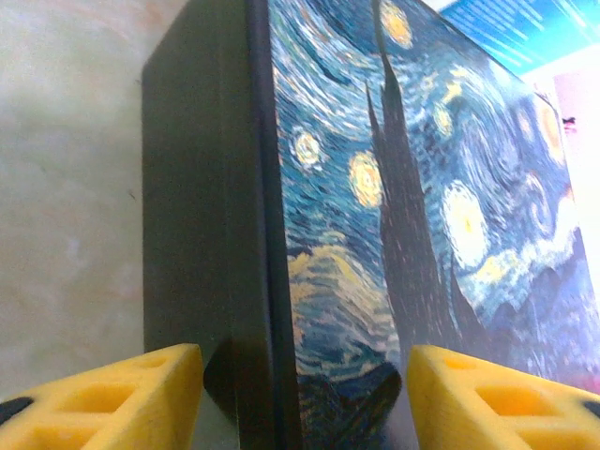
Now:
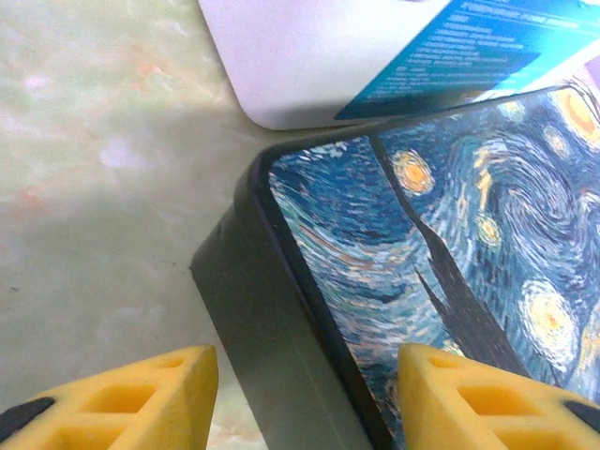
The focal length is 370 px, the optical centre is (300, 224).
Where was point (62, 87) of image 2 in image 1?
out of view
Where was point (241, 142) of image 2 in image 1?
hidden
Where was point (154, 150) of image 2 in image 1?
hidden
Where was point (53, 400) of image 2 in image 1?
on the gripper
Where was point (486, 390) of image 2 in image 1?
on the gripper
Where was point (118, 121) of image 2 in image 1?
out of view
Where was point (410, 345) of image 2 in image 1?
on the gripper
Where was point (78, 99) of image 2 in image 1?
out of view
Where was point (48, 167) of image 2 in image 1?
out of view
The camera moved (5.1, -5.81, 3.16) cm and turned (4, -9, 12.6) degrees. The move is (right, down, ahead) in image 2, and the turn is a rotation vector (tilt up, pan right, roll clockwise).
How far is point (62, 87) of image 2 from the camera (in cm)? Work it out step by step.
In image 1: out of view, so can't triangulate
Estimated depth ≈ 16.6 cm
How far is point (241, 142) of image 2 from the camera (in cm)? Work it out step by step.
In image 1: hidden, so can't triangulate
Estimated depth ≈ 20.1 cm
